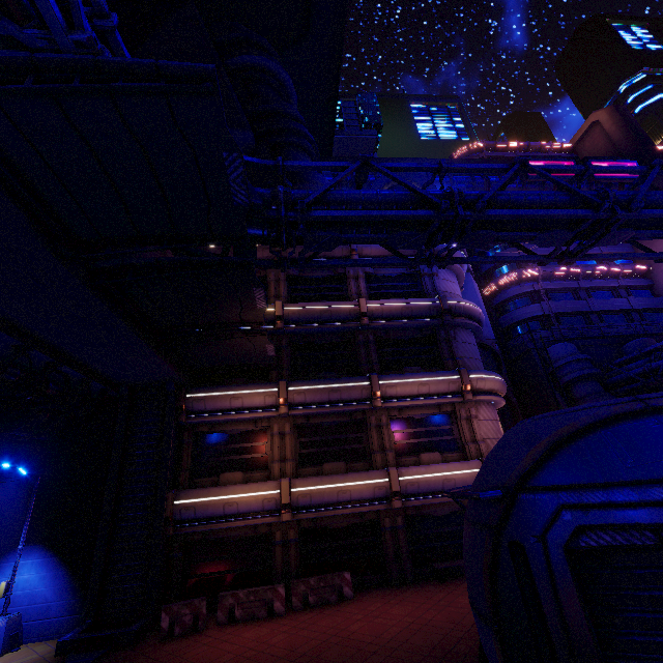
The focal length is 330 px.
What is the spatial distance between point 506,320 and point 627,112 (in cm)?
3159

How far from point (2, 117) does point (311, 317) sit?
572 inches

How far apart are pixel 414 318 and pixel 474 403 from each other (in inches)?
230

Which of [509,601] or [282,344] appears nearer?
[509,601]

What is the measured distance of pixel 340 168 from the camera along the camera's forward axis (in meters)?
9.87

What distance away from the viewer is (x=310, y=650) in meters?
9.47

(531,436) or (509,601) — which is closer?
(509,601)

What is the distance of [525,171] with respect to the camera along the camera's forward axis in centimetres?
1064

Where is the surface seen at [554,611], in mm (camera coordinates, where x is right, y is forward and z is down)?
(3215, 4773, 4035)

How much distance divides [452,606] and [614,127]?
55.0 meters

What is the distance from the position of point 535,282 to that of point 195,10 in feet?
131

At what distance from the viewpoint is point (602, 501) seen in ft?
15.9

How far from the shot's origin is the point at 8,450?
48.6 feet

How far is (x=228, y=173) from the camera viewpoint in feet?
22.0

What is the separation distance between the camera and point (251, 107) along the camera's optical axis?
21719 mm

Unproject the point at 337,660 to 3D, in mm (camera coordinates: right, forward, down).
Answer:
(150, 8750, 8682)

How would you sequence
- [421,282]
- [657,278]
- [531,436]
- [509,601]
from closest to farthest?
[509,601] → [531,436] → [421,282] → [657,278]

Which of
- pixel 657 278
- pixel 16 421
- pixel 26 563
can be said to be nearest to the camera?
pixel 16 421

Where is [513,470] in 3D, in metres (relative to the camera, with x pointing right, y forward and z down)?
(3.47, 6.34, 2.66)

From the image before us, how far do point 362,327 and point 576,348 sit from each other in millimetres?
18961

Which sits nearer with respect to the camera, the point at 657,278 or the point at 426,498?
the point at 426,498

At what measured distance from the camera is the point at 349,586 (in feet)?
44.1

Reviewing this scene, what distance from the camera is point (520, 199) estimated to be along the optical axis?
9.88m
